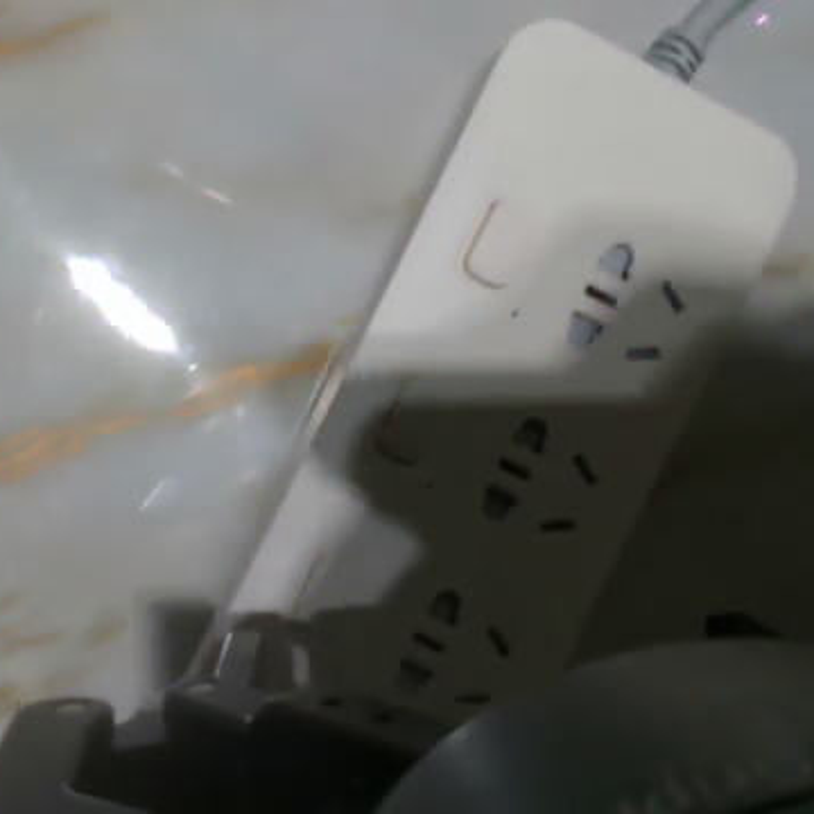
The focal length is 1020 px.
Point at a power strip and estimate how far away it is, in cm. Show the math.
Pixel: (500, 414)
Opposite edges: (372, 318), (662, 461)
Apparent size = √((662 - 372)² + (461 - 318)²) = 323 px
Real size ≈ 7.2 cm
Distance = focal length · real size / apparent size = 1020 · 7.2 / 323 = 22.7 cm
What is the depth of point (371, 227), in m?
0.249
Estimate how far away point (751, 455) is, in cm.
25.9
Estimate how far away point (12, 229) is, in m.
0.242
